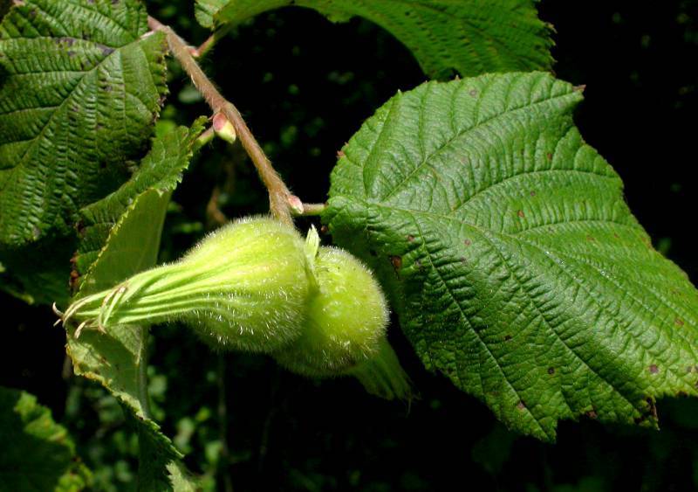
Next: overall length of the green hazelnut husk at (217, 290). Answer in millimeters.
41

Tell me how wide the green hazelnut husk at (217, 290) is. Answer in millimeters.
19

